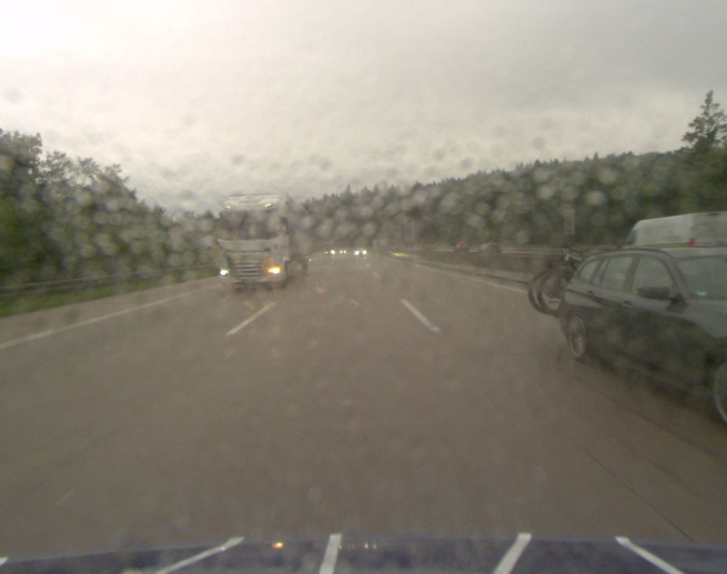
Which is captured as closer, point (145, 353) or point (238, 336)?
point (145, 353)

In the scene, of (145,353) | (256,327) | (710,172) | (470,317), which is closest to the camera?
(145,353)

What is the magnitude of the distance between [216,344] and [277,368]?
2.42 metres

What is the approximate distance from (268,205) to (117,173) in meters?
60.2

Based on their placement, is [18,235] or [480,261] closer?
[18,235]

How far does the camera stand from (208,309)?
52.3 ft

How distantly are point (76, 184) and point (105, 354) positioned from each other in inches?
2801

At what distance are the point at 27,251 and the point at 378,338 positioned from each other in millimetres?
18774

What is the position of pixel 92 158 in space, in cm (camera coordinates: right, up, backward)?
(-3487, 1647, -6883)

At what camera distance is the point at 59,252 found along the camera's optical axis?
24.1 meters

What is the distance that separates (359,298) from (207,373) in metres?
10.3

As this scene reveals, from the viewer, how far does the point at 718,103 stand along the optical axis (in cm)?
8112

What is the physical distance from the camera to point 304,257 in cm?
3136

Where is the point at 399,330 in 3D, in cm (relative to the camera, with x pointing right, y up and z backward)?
(65, -84, -1111)

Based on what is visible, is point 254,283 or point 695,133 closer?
point 254,283

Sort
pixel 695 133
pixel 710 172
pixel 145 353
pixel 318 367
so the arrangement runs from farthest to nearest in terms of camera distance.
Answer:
1. pixel 695 133
2. pixel 710 172
3. pixel 145 353
4. pixel 318 367

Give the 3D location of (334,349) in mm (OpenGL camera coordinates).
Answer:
(-511, -1011, -9183)

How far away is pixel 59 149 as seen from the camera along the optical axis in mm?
69295

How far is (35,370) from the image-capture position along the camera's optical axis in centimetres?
801

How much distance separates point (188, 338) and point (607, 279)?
7466 millimetres

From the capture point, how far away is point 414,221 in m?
66.2

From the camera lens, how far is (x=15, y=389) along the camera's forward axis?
695 centimetres

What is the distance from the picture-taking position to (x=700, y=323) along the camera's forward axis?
6.07 meters
